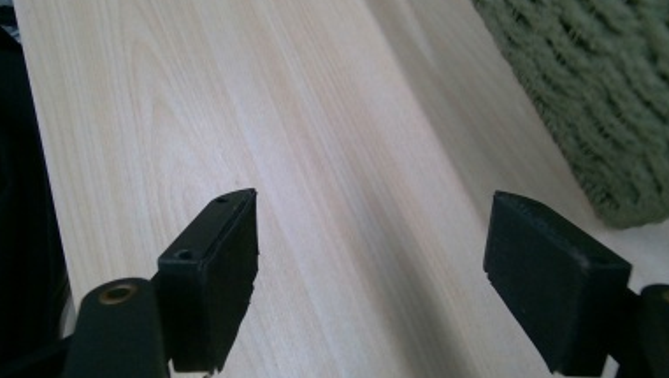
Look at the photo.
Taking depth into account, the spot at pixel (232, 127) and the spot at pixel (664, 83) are 162 millimeters apart.
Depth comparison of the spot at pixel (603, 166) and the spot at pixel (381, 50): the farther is the spot at pixel (381, 50).
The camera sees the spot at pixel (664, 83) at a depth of 98 millimeters.
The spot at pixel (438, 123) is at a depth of 168 millimeters.
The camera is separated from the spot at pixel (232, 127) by 187 millimeters.
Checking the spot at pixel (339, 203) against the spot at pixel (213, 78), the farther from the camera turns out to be the spot at pixel (213, 78).
